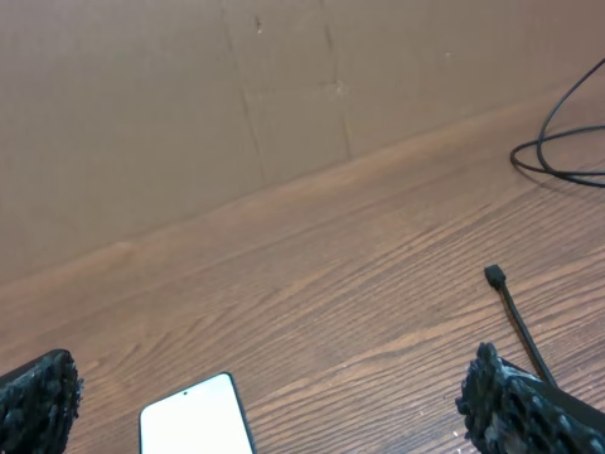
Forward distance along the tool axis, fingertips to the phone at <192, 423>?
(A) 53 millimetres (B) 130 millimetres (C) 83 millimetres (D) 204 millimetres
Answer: (B)
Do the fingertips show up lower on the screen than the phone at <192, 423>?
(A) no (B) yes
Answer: (A)
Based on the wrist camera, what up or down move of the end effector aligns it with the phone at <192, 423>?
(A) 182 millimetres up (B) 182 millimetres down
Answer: (B)
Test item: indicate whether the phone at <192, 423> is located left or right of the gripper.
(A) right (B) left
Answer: (B)
